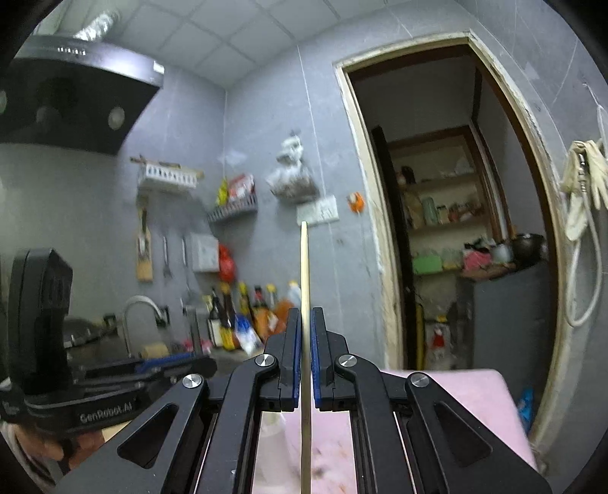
How far away from the viewer does the spot at pixel (254, 75) sit in centimetres? Digits only.
=> 112.7
Can you estimate how far the spot at pixel (160, 350) is from the spot at pixel (233, 128) in centimetres? Digits only.
=> 120.3
So how far away from us is the spot at pixel (250, 195) in this picture in centimetres? Digits only.
=> 101.6
Is the spot at pixel (233, 128) farther from the camera than the spot at pixel (363, 96), or is it the other way around?
=> spot at pixel (363, 96)
What's the depth to the spot at pixel (429, 318) in centimetres? Digits only.
=> 170.7
